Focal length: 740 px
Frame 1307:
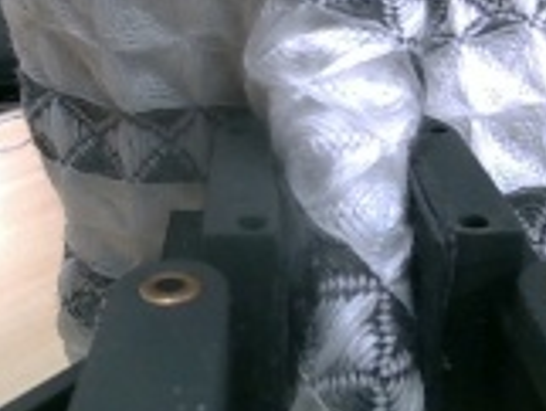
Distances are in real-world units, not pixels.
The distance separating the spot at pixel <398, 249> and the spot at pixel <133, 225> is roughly 47 mm.
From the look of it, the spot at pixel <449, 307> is 79 mm from the camera.
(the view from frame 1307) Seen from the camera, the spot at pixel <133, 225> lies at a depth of 115 mm.
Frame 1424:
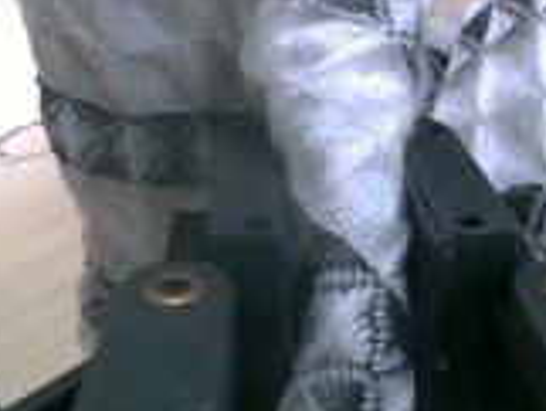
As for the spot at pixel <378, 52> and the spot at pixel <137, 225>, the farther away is the spot at pixel <137, 225>.
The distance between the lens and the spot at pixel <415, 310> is 86 mm.
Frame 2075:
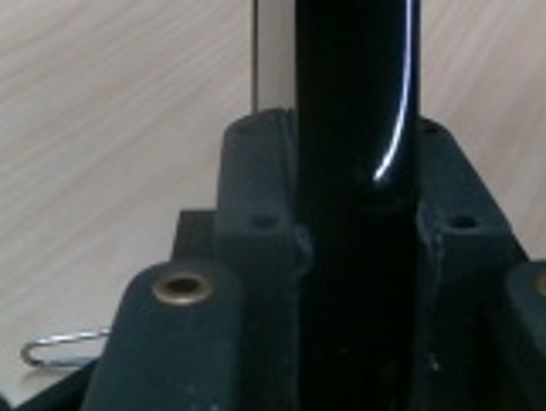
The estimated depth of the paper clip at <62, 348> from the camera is 243 mm.
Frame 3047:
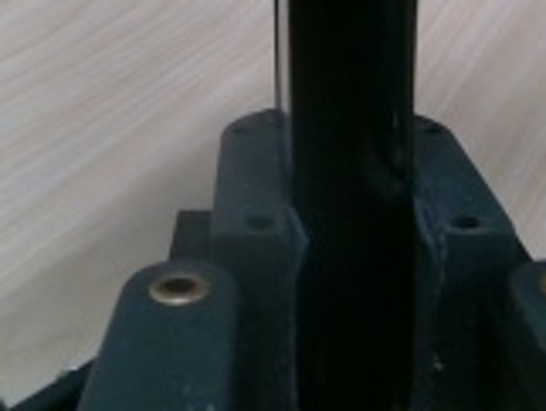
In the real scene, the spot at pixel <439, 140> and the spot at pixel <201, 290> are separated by 44 mm, point to point.
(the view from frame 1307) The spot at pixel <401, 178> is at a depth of 87 mm.
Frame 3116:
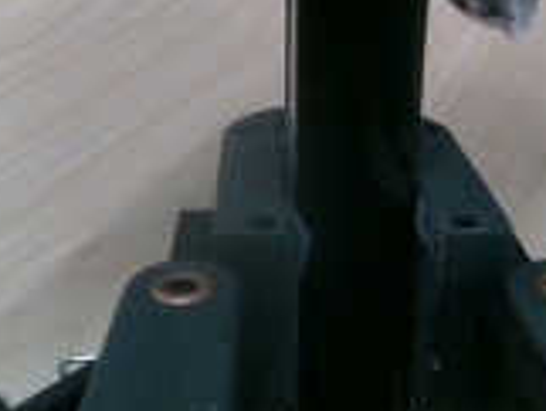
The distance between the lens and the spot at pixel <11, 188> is 292 mm.
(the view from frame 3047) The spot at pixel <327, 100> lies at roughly 79 mm from the camera.
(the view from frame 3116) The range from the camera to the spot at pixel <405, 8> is 76 mm.
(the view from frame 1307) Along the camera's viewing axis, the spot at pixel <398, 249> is 85 mm out.
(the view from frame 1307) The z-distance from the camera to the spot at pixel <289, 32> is 85 mm.
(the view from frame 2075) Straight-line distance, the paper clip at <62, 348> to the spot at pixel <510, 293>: 197 mm.
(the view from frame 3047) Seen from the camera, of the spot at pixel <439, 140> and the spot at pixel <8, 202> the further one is the spot at pixel <8, 202>.
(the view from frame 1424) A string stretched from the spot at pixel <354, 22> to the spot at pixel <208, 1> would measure 20 mm.
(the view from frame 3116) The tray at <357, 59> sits 77 mm from the camera.
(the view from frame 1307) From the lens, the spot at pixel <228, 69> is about 97 mm away.
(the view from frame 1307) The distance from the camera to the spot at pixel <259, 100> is 89 mm.
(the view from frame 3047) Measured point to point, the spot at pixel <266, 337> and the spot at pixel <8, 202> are 234 mm apart.
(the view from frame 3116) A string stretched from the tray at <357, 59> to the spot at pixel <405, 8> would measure 7 mm.
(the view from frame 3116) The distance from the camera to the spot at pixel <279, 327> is 81 mm.
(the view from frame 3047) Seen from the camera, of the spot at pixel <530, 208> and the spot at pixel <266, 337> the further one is the spot at pixel <530, 208>.
